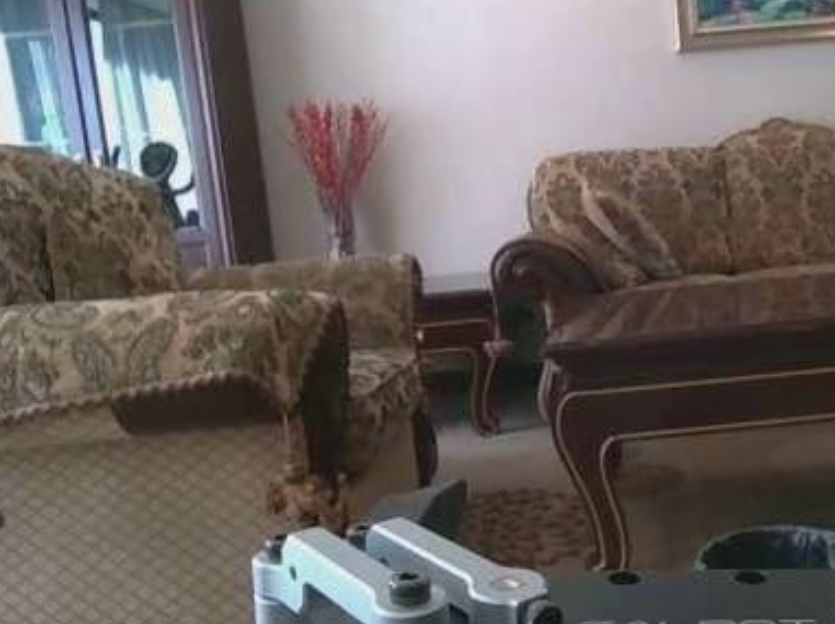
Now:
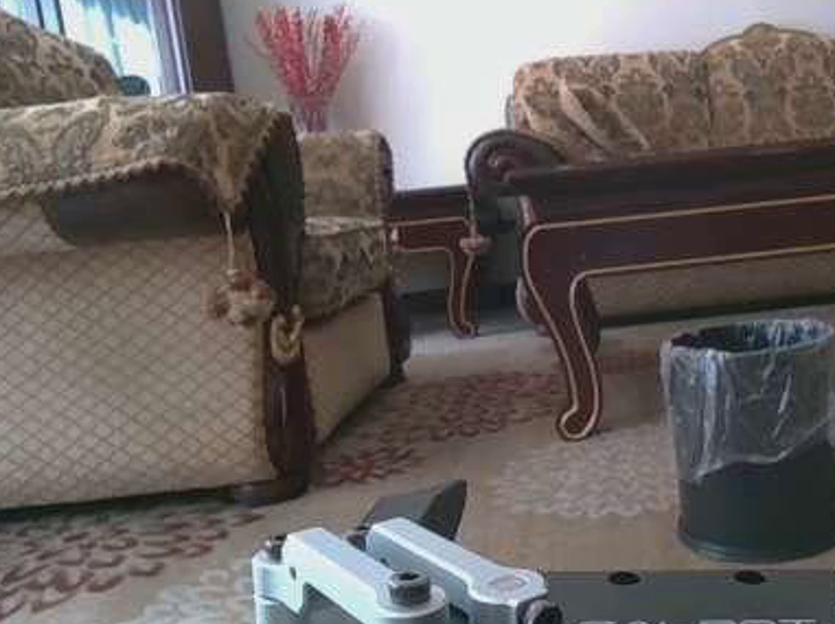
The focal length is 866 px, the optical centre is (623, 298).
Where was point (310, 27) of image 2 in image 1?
[339, 119]
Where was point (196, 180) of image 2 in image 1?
[258, 390]
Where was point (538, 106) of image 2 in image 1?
[560, 208]
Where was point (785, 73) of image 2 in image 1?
[801, 171]
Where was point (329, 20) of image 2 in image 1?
[358, 111]
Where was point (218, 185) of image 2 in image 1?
[277, 389]
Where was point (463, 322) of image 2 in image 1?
[485, 421]
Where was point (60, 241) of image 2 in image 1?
[126, 434]
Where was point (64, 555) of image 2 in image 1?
out of view
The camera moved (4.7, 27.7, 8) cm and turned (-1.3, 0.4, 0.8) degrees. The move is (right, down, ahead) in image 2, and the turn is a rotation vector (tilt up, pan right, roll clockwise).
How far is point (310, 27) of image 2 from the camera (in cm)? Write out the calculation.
Same point in image 1: (339, 119)
Lens distortion: small
Without the rotation = (339, 119) rotated by (1.3, -0.4, -0.8) degrees = (328, 102)
Shift in y = 102 - 27 = 75 px
Pixels from centre = 102 - 298 = -196 px
Depth = (focal length · move down - pixels from centre · move ahead) / shift = (866 · 27.7 - (-196) · 8) / 75 = (23988.2 - (-1568)) / 75 = 25556.2 / 75 = 340.7 cm
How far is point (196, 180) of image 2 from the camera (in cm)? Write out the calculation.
Same point in image 1: (258, 390)
Lens distortion: small
Without the rotation = (258, 390) rotated by (1.3, -0.4, -0.8) degrees = (253, 376)
Shift in y = 376 - 180 = 196 px
Pixels from centre = 376 - 298 = 78 px
Depth = (focal length · move down - pixels from centre · move ahead) / shift = (866 · 27.7 - 78 · 8) / 196 = (23988.2 - 624) / 196 = 23364.2 / 196 = 119.2 cm
